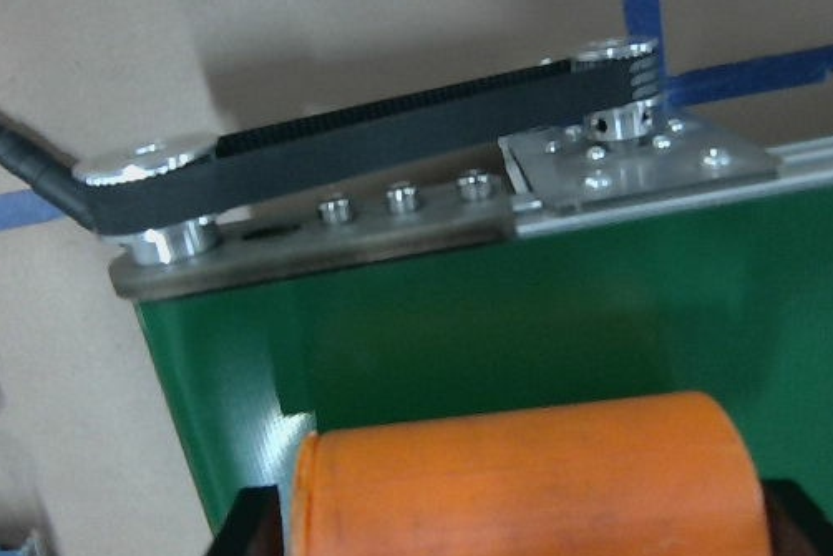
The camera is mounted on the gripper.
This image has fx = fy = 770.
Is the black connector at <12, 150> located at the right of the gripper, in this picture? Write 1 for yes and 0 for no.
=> 0
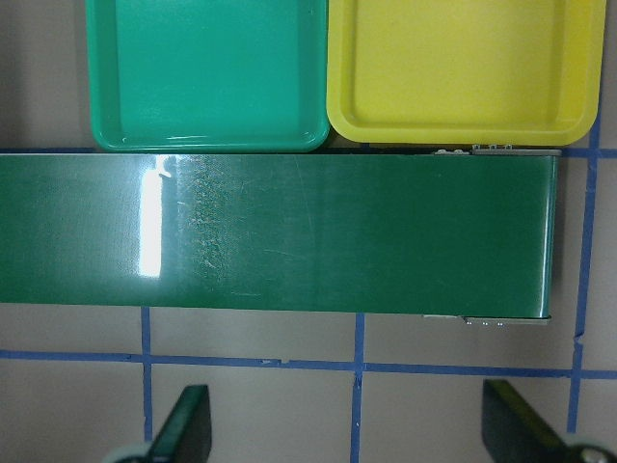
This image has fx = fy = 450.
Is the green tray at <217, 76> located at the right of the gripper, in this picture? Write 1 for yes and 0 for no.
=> 0
